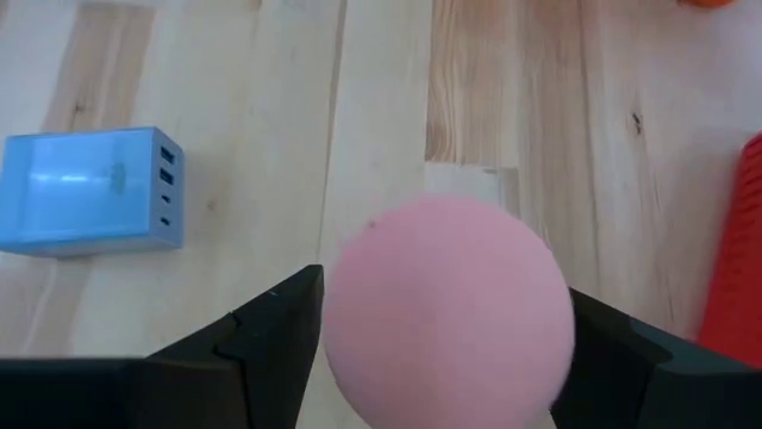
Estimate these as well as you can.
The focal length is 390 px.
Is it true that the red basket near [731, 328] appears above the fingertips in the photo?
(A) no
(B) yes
(A) no

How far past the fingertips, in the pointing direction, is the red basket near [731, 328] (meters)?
0.03 meters

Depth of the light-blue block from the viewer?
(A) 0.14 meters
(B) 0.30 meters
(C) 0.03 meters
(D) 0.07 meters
(A) 0.14 meters

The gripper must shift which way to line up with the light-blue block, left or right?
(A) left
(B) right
(A) left

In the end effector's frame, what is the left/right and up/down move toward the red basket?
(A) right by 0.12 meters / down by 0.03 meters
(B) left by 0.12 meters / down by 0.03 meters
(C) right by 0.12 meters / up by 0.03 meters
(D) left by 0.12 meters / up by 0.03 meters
(A) right by 0.12 meters / down by 0.03 meters

